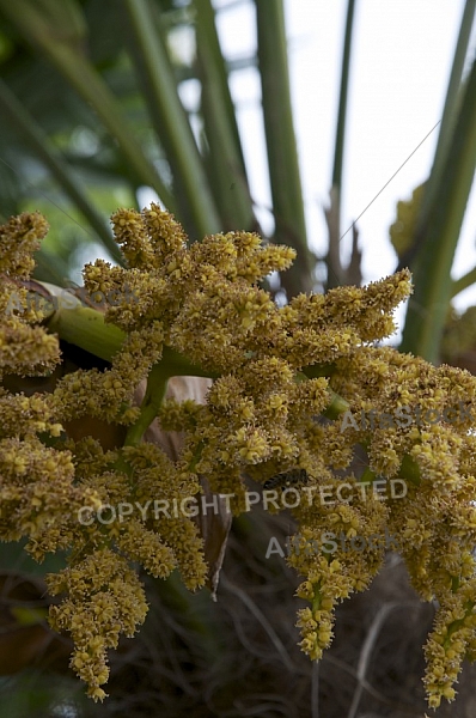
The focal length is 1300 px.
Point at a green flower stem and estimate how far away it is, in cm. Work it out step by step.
Position in the image: (169, 364)
Opposite edges: (47, 323), (336, 417)
Apparent size = sqrt((336 - 47)^2 + (417 - 323)^2) = 304 px
Real size: about 9.5 cm
Depth = focal length * real size / apparent size = 1300 * 9.5 / 304 = 40.6 cm
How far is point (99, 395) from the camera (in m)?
0.394
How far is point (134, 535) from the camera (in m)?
0.389
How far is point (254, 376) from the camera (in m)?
0.383
